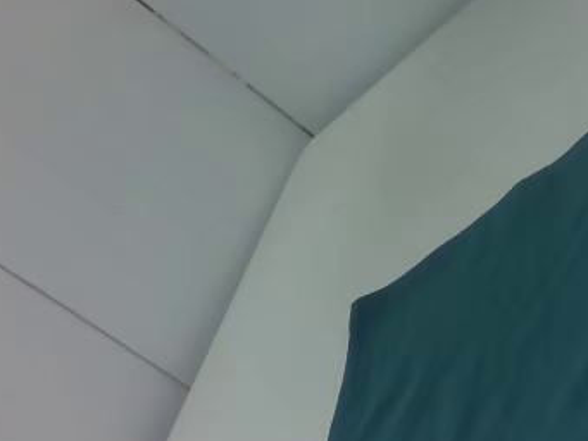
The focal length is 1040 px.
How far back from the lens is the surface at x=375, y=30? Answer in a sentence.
Measured from the camera, the surface at x=375, y=30 is 1.16 m away.
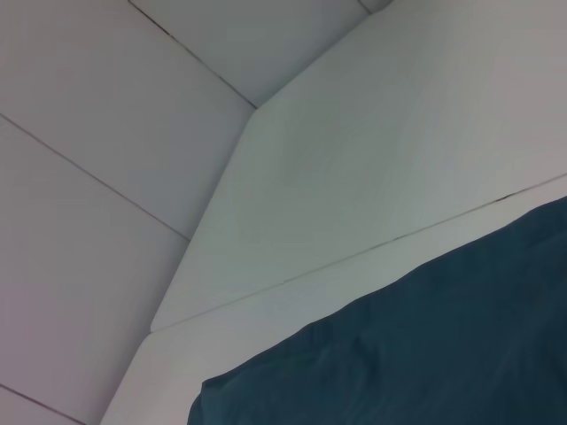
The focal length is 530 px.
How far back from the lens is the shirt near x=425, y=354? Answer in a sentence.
Measured from the camera, the shirt near x=425, y=354 is 0.40 m away.
